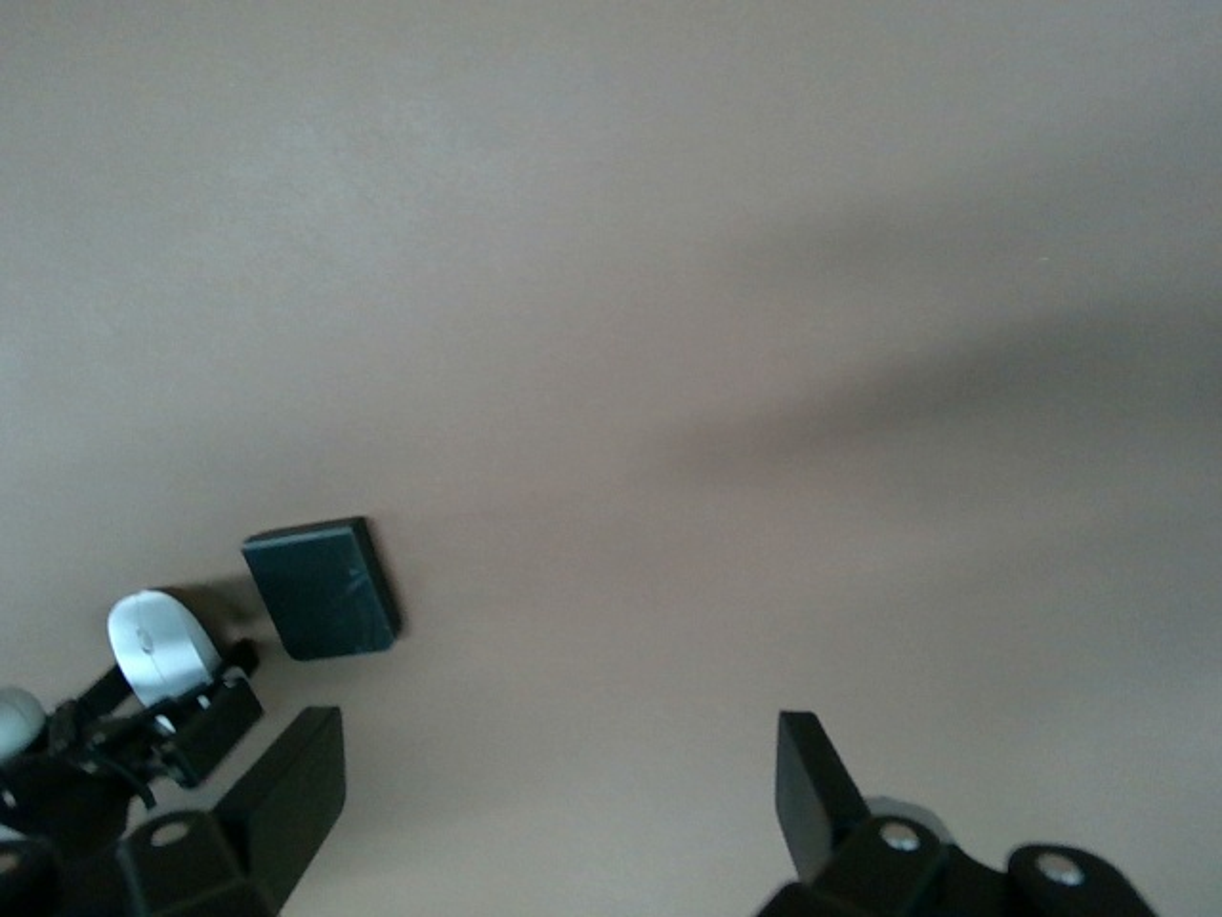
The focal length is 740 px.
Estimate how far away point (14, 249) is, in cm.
39.0
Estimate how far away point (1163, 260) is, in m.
0.34
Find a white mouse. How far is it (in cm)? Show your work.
Location: (167, 658)
Endpoints: (136, 594), (184, 691)
Apparent size = sqrt((184 - 136)^2 + (691 - 594)^2) = 108 px
Real size: about 6.4 cm
Depth = focal length * real size / apparent size = 740 * 6.4 / 108 = 43.9 cm
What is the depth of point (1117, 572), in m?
0.40
